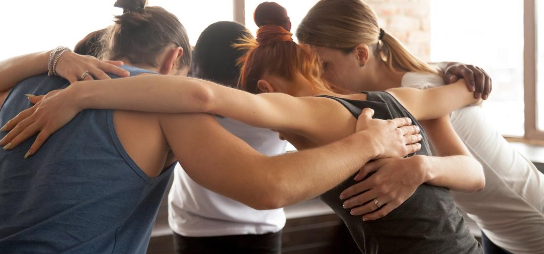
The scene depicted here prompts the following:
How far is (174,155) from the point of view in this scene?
1.09m

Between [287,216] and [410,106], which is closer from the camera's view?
[410,106]

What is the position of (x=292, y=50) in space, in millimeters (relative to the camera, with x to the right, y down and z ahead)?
(55, -211, 1434)

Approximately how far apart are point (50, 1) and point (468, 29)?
103 inches

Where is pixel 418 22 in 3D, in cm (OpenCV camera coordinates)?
(101, -72, 359)

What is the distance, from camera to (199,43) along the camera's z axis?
6.17 feet

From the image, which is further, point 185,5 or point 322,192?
point 185,5

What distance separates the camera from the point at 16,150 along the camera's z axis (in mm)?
1023

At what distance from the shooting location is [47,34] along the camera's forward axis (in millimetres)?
2800

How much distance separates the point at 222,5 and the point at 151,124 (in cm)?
241

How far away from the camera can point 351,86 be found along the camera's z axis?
1.86 m

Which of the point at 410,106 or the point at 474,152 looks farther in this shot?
the point at 474,152

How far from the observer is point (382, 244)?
3.86 ft

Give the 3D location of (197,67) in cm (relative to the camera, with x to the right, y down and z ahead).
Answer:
(-27, -21, 188)

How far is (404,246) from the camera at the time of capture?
115cm

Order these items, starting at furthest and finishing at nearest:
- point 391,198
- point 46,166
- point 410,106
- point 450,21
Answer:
point 450,21
point 410,106
point 391,198
point 46,166

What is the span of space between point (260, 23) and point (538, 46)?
211 centimetres

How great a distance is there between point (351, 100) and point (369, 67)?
24.3 inches

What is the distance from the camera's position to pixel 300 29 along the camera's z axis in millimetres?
1810

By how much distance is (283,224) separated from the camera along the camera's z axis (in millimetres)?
1923

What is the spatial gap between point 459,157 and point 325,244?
1.84 m

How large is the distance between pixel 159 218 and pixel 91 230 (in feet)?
6.25

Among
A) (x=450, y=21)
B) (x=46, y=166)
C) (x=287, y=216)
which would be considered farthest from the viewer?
(x=450, y=21)
